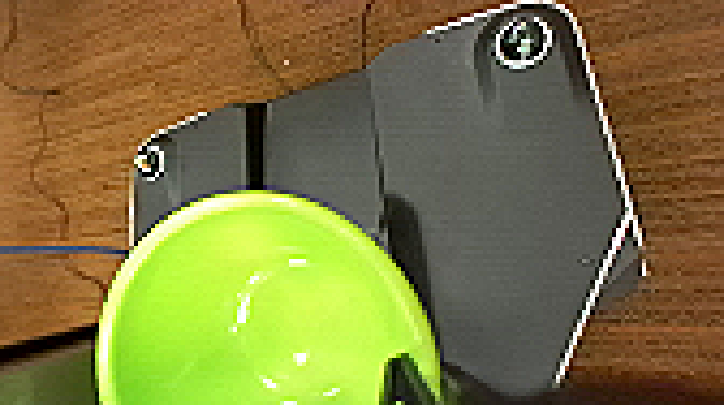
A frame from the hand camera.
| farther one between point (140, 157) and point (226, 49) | point (226, 49) |
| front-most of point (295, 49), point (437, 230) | point (437, 230) |
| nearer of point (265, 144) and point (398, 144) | point (398, 144) |
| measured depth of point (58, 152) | 99.9 cm |
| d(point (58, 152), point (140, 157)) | 59.3 cm |
